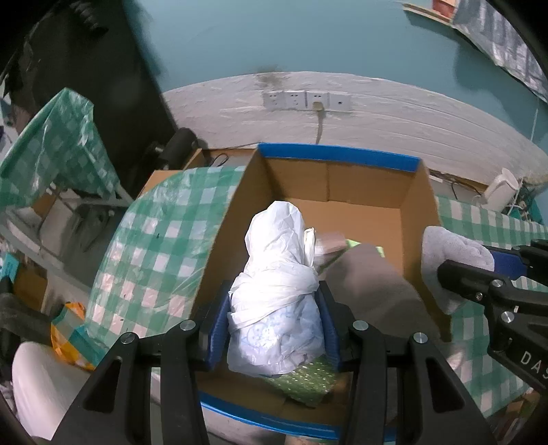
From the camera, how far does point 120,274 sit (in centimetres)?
32.6

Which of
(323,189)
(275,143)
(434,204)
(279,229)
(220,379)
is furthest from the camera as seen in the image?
(323,189)

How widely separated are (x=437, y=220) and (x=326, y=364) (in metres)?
0.20

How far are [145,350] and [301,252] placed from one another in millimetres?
90

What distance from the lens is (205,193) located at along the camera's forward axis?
393 mm

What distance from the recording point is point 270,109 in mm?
765

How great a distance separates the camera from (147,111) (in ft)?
2.36

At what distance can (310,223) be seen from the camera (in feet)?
1.06

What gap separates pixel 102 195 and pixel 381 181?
2.292ft

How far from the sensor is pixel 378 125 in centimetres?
68.9

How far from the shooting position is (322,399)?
0.18 m

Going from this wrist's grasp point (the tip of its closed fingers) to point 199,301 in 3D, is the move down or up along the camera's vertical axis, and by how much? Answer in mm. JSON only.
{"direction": "down", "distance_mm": 30}

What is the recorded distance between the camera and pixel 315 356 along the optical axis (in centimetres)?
8.9

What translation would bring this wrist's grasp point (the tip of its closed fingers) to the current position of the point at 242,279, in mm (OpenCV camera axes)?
(-15, -10, -28)

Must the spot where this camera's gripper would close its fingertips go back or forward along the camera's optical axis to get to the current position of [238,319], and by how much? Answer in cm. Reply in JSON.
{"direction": "back", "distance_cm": 4.0}

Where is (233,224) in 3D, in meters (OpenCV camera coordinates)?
(-0.044, -0.007, 0.236)

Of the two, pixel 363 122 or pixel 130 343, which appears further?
pixel 363 122

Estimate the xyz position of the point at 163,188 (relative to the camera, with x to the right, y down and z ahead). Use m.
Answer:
(-0.234, -0.091, 0.400)

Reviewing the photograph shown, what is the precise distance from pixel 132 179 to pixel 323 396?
0.99m

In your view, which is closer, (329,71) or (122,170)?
(329,71)

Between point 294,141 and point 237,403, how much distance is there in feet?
3.09

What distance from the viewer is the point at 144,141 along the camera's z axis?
76.3 centimetres

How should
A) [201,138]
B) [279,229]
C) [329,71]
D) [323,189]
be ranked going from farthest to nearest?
[201,138] > [329,71] > [323,189] > [279,229]

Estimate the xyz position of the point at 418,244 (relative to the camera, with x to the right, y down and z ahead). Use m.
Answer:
(0.181, 0.017, 0.214)

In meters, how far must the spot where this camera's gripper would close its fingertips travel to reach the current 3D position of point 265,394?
0.16

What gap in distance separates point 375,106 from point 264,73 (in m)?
0.44

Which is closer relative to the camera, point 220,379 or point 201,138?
point 220,379
